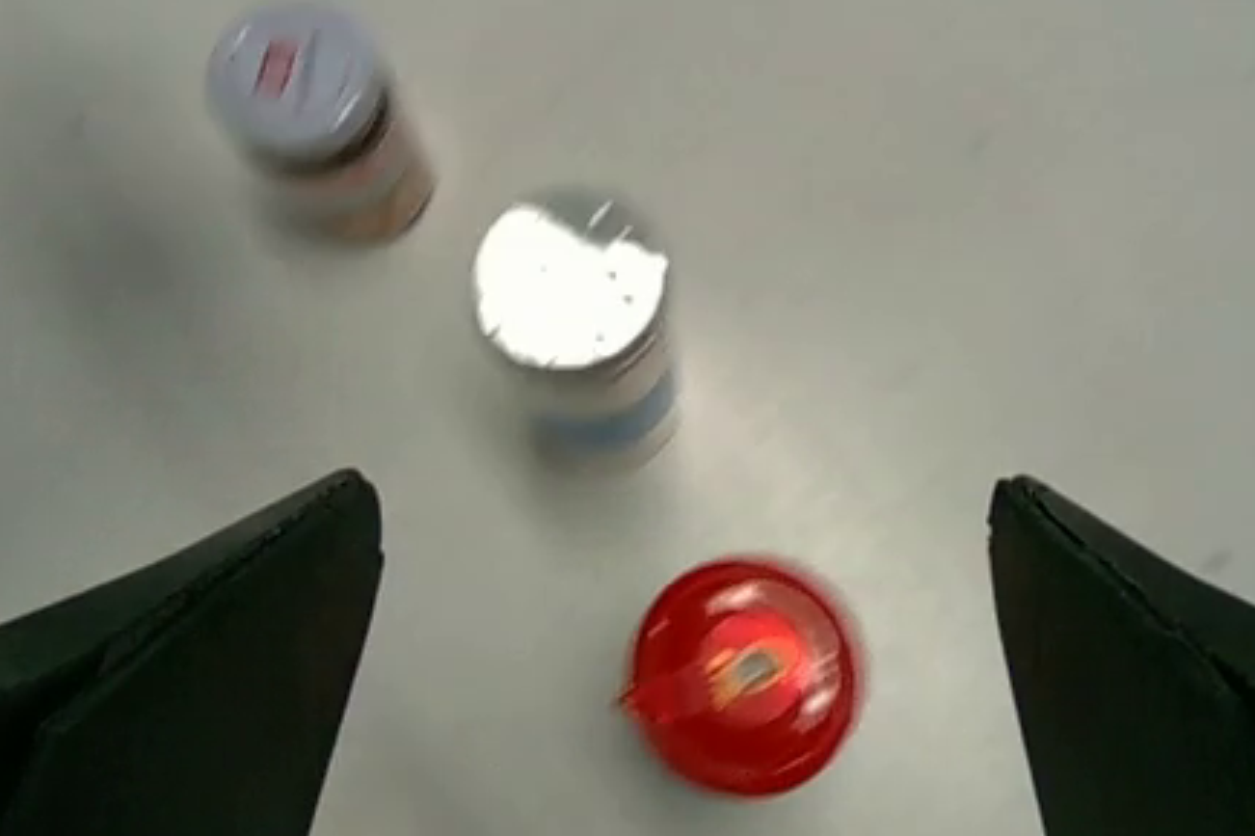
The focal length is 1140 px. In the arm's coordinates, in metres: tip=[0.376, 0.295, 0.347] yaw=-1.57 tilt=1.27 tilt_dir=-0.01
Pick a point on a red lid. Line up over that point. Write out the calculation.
Red lid: at (738, 672)
Where the gripper would land: (681, 671)
Gap right in the image ≈ 0.016 m
Gap up in the image ≈ 0.000 m
Image right, in the arm's axes = (cos(yaw), sin(yaw)) = (cos(-1.57), sin(-1.57)) = (0.001, -1.000)
Image up, in the arm's axes = (-sin(yaw), cos(yaw)) = (1.000, 0.001)
Move = gap right * image right + gap up * image up = 0.016 * (0.001, -1.000) + 0.000 * (1.000, 0.001) = (0.000, -0.016) m
Goal = tip + move = (0.376, 0.295) + (0.000, -0.016) = (0.376, 0.279) m
Distance to move = sqrt(0.000^2 + (-0.016)^2) = 0.016 m
Lined up already (within 0.02 m)? 0.016 < 0.02, so yes
